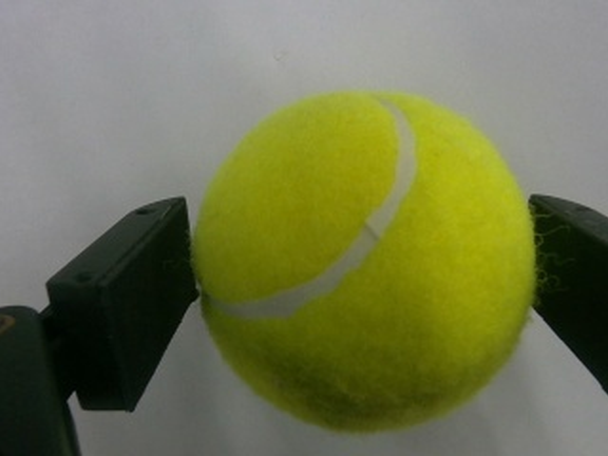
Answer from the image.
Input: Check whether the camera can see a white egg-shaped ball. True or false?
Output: False
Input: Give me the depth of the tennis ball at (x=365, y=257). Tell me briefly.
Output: It's about 63 mm away.
